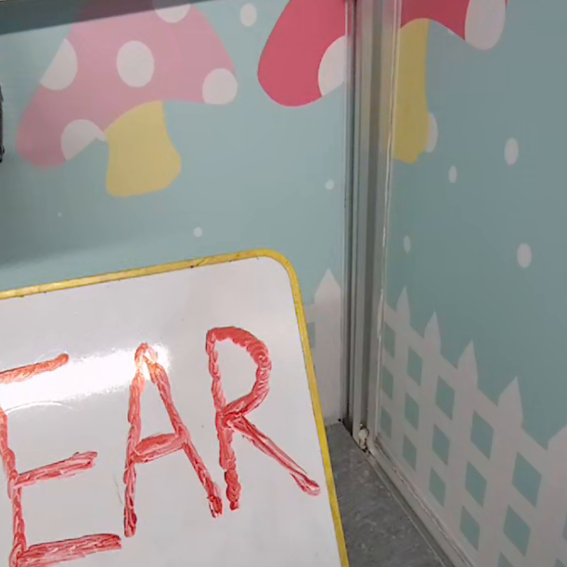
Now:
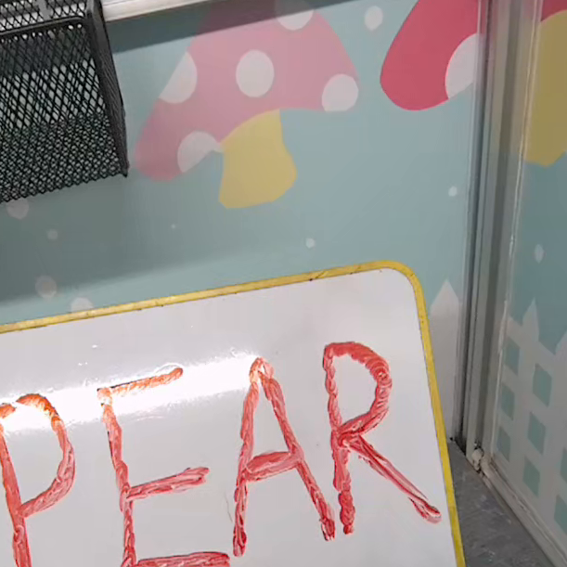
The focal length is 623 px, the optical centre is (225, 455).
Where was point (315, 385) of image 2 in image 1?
[200, 369]
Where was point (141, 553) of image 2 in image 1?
[31, 539]
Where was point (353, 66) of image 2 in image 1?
[231, 61]
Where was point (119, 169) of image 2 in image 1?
out of view
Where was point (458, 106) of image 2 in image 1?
[331, 104]
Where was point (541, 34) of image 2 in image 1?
[400, 39]
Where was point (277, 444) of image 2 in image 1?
[164, 427]
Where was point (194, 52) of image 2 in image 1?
[73, 39]
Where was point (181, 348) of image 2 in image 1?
[65, 334]
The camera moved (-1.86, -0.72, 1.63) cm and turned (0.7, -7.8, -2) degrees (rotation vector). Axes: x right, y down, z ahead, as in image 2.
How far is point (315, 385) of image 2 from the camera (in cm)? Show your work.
In image 1: (200, 369)
Lens distortion: small, but non-square pixels can throw off triangulation
Depth ≈ 44.0 cm
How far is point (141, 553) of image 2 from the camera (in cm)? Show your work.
In image 1: (31, 539)
Lens distortion: small, but non-square pixels can throw off triangulation
Depth ≈ 43.6 cm
